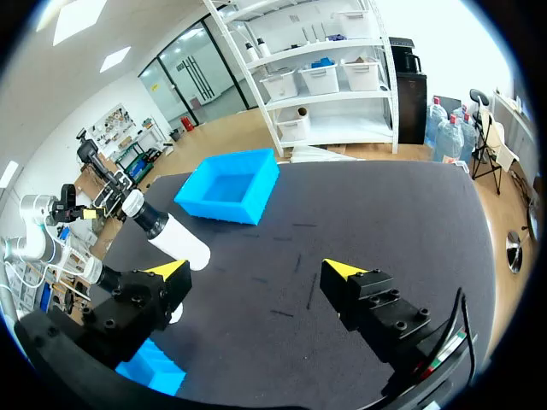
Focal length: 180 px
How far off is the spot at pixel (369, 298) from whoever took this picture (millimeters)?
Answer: 57 millimeters
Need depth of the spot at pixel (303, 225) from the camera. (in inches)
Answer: 13 inches
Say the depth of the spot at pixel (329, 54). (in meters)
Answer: 1.11 meters
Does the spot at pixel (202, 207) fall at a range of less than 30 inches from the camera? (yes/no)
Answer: yes
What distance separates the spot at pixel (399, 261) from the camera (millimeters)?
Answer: 206 millimeters
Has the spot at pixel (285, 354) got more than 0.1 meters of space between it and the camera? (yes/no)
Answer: yes
